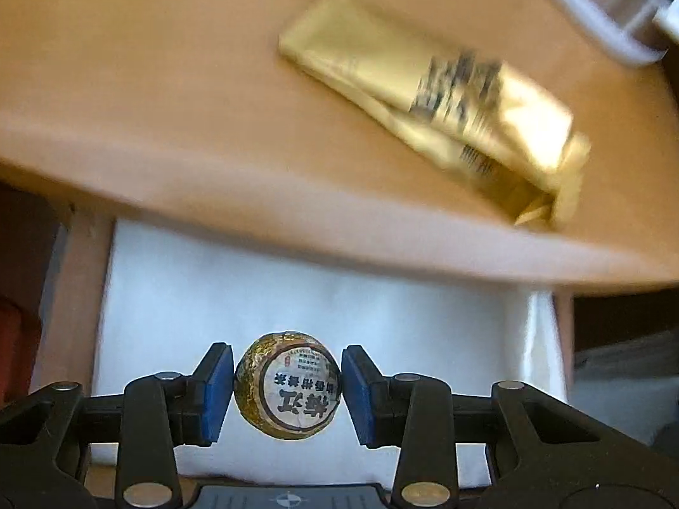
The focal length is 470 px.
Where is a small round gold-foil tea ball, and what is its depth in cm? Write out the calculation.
Pixel: (286, 376)
Endpoints: (287, 331), (287, 438)
Size in pixels = 438 − 331 = 107 px
Real size ≈ 3.0 cm
Depth = focal length × real size / size in pixels = 470 × 3.0 / 107 = 13.2 cm
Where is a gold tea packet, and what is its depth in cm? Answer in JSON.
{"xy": [476, 101], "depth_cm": 16.6}
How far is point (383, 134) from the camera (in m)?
0.17
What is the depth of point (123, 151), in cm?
14.9
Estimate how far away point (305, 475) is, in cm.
26.3
